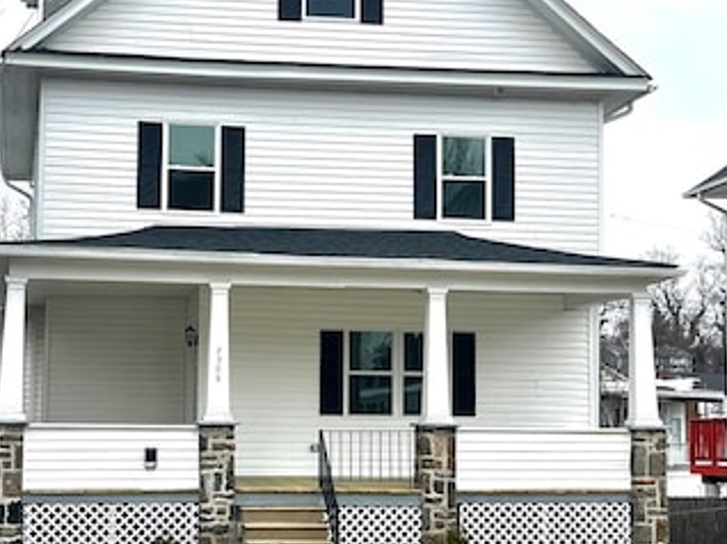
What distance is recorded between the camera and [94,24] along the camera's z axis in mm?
19192

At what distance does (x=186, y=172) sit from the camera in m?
19.4

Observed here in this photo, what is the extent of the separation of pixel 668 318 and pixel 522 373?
60743 mm

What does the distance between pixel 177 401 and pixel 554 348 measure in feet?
18.6

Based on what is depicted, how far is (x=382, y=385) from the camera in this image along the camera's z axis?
1980cm

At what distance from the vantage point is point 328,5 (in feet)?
65.9

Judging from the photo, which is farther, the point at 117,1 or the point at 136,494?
the point at 117,1

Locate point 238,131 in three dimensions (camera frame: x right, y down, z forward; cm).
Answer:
(-179, -202, 1957)

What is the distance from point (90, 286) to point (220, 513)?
3645 mm

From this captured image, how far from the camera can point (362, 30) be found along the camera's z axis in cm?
2000

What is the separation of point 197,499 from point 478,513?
3.60 metres

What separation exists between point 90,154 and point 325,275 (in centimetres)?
414

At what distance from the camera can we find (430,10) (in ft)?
66.5

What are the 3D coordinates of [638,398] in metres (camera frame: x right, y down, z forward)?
(3.59, 1.66, 18.09)

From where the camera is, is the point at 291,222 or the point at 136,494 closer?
the point at 136,494

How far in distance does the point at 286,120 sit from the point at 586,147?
14.8 ft

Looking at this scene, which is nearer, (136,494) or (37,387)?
(136,494)

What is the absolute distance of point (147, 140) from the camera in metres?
19.3

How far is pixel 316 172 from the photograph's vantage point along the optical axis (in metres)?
19.7

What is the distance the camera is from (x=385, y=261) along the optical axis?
56.1 ft

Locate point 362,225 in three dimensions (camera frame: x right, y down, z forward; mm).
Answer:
(-21, -677, 19821)
